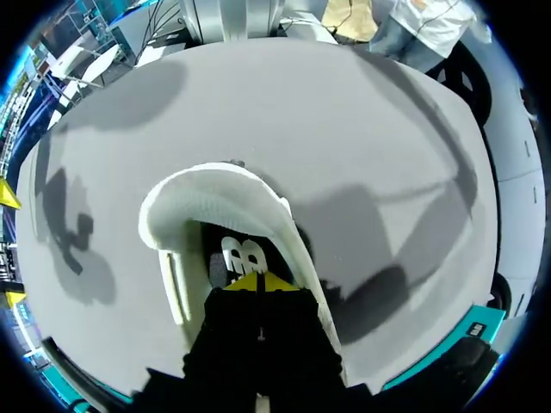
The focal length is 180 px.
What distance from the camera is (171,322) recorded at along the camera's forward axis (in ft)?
0.482

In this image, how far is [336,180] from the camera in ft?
0.578

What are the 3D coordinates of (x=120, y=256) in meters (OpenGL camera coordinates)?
(-0.168, -0.058, -0.149)

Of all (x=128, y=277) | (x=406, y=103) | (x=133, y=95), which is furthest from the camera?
(x=406, y=103)

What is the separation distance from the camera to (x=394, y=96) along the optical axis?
0.660 feet

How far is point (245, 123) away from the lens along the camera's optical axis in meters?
0.176

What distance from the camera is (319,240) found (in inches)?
6.64

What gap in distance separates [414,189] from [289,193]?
6.85 inches

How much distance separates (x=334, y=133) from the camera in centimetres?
18.2

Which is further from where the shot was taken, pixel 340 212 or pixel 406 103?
pixel 406 103

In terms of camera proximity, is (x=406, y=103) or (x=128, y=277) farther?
(x=406, y=103)

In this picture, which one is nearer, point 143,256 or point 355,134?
point 143,256

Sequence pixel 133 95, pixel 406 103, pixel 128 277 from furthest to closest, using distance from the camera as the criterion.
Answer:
pixel 406 103
pixel 133 95
pixel 128 277

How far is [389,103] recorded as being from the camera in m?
0.197

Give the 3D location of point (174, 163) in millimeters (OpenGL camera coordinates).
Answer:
(-98, 44, -166)

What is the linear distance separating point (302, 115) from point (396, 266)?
20.8cm

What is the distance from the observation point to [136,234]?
15.5 centimetres

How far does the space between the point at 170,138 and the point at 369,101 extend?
259mm

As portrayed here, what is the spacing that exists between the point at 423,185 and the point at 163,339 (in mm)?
389

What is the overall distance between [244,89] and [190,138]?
3.38 inches

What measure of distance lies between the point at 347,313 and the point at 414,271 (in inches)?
4.41

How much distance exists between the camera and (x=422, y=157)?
192 mm

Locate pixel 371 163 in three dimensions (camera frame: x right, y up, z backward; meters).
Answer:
(0.117, 0.048, -0.182)
